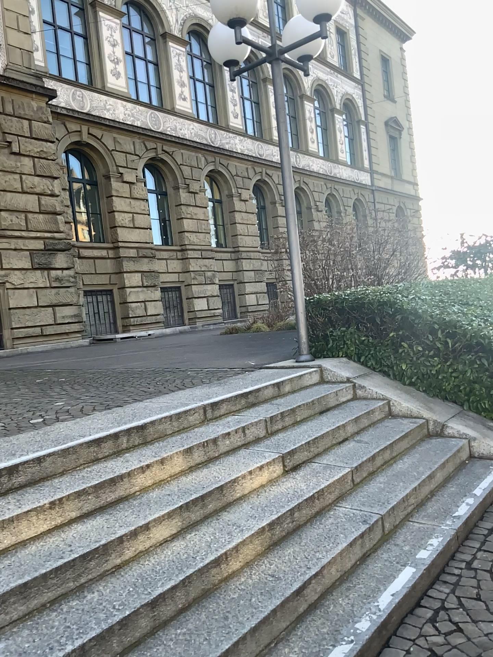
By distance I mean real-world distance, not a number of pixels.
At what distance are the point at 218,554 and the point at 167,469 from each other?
77 centimetres

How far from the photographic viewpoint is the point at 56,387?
4.99m

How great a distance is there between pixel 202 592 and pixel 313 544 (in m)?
0.70

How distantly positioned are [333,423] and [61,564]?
2493 mm

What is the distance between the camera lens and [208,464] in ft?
11.3

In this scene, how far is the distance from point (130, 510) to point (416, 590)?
1.48 m

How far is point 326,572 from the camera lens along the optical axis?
2.66m

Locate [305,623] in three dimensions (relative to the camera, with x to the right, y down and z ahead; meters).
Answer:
(0.27, 1.35, 2.44)

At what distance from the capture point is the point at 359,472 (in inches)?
146

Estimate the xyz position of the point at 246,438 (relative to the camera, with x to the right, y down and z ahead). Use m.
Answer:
(0.01, 0.83, 3.87)

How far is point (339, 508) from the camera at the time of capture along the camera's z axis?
329cm

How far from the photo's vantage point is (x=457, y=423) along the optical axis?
4.74m

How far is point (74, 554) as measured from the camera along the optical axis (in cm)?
237

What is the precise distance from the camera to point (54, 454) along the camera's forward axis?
3.08 metres

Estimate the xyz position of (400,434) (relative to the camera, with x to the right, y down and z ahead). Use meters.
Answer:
(1.24, 0.90, 4.36)

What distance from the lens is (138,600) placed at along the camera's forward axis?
222 cm

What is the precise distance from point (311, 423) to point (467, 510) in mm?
1277
